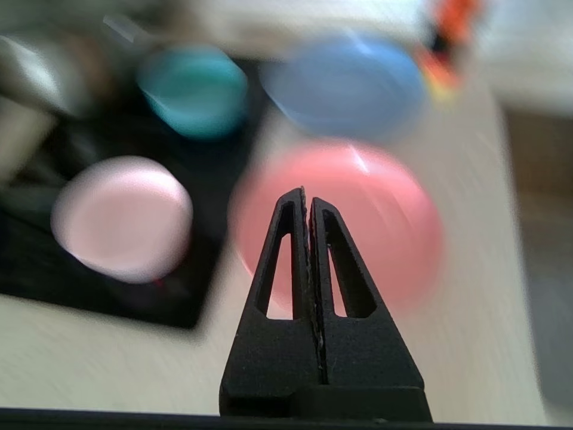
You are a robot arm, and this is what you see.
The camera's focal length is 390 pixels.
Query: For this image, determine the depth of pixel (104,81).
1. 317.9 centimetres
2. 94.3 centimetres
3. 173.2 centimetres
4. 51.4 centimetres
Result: 4.
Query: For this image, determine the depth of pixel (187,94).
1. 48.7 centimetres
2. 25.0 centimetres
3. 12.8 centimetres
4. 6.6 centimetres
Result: 1.
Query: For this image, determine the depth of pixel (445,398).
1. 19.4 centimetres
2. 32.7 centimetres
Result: 2.
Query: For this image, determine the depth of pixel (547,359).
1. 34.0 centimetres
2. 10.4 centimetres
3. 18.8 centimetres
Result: 1.
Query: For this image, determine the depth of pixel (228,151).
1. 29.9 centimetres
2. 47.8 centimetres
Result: 2.
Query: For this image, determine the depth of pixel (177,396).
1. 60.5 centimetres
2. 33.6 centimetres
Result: 2.
